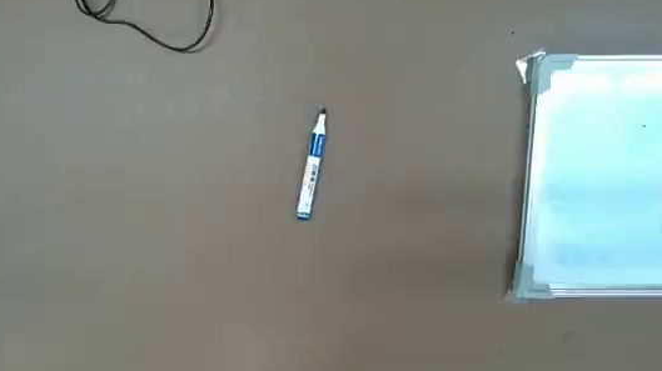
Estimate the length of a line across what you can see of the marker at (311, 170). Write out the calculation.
Real span: about 13.8 cm
Edge pixels: (301, 220), (324, 108)
Span in the image = sqrt((324 - 301)^2 + (220 - 108)^2) = 114 px
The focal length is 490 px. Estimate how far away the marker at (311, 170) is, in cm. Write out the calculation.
Distance from the camera = focal length * real span / span in the image = 490 * 13.8 / 114 = 59.3 cm
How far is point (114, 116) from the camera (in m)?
0.593
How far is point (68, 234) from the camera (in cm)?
62.2
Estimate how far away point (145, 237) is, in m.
0.621
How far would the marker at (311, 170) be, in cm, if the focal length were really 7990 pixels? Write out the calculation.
Distance from the camera = focal length * real span / span in the image = 7990 * 13.8 / 114 = 967.2 cm
